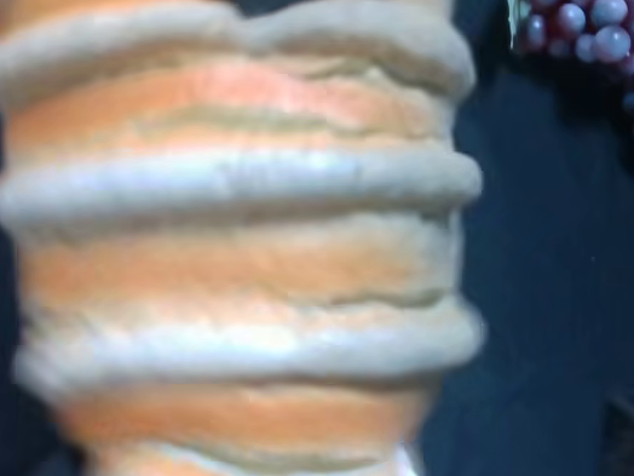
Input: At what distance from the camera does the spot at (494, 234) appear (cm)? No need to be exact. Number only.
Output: 42
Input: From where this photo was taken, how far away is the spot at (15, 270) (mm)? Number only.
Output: 377
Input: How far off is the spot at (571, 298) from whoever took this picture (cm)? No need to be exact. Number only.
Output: 42
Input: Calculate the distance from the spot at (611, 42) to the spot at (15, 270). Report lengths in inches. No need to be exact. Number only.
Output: 14
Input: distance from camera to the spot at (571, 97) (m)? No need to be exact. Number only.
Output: 0.45
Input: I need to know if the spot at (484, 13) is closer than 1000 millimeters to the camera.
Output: Yes.
